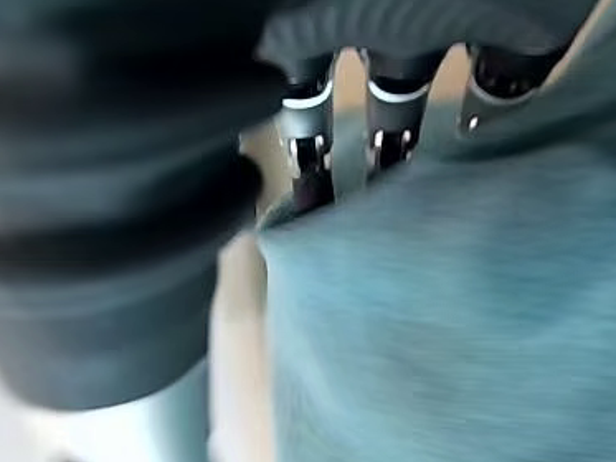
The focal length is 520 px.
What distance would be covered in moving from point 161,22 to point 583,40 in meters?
0.108

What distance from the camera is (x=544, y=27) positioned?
0.066 meters

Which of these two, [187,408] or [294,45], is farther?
[187,408]

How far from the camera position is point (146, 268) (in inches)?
2.37

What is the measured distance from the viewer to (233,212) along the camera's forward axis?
0.066 meters

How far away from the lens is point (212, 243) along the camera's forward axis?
0.211ft

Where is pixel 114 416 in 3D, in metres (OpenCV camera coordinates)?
(-0.032, 0.031, 0.082)

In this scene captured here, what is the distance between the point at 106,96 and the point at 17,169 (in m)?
0.012

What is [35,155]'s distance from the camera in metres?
0.049

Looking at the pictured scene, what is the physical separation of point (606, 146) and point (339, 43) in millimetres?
78

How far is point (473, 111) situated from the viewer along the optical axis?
0.416 ft

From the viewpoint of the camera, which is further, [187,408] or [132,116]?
[187,408]

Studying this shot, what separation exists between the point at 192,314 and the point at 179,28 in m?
0.034

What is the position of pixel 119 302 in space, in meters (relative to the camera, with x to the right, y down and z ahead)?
(-0.023, 0.009, 0.063)

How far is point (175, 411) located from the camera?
0.107 meters

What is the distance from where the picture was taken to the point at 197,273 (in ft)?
0.216

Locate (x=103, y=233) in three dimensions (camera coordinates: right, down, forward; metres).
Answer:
(-0.023, 0.000, 0.057)

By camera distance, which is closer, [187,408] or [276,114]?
[276,114]

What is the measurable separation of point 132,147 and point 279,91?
17 millimetres

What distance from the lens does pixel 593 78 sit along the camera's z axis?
0.122 metres

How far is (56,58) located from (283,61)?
0.080ft
